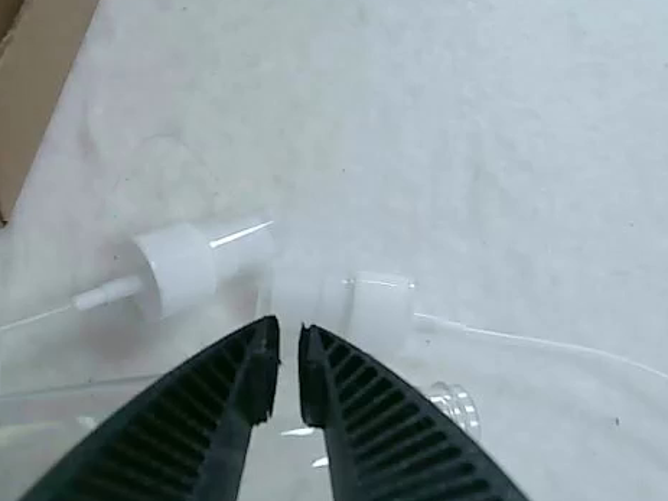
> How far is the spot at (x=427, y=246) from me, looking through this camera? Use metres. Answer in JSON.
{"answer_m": 0.236}
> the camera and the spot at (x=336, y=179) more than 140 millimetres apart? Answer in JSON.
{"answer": true}
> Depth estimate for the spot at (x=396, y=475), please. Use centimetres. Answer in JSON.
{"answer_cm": 9.3}
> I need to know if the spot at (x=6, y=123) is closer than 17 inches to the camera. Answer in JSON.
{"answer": true}
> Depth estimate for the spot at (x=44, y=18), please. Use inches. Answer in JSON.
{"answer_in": 7.7}
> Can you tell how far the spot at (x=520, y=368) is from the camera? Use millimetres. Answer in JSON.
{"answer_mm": 225}
